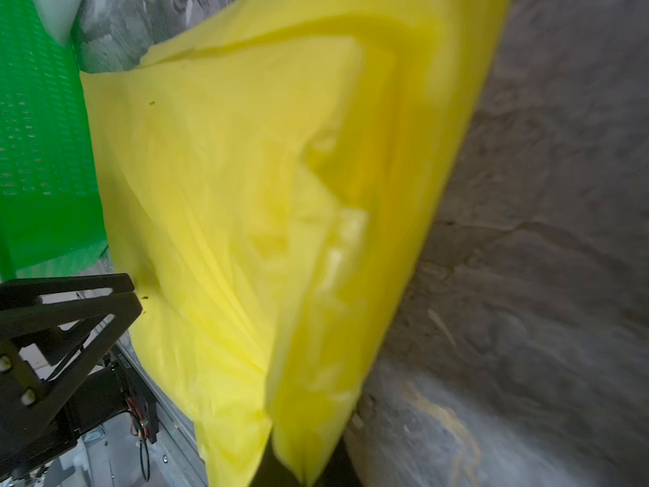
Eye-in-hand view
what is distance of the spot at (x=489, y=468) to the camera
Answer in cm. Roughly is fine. 9 centimeters
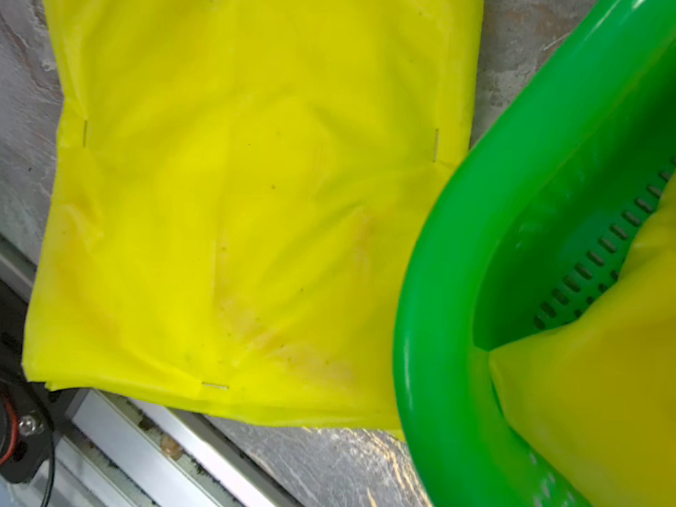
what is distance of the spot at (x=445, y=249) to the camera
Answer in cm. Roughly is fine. 12 centimeters
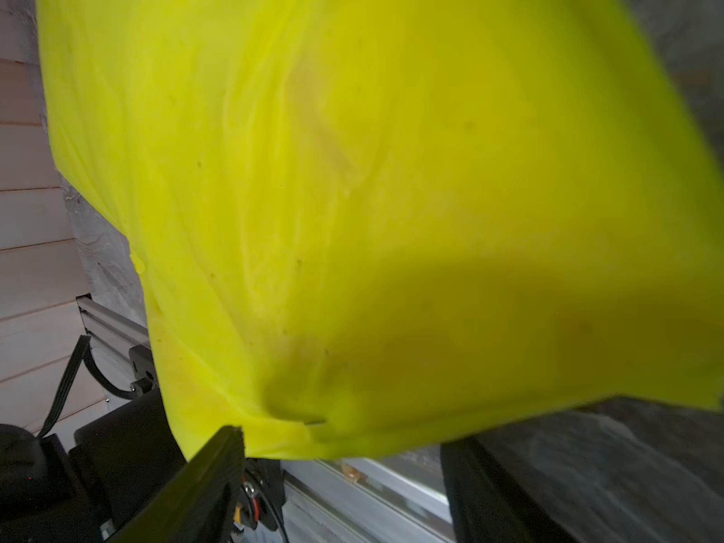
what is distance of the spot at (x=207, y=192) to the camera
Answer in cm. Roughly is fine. 9 centimeters
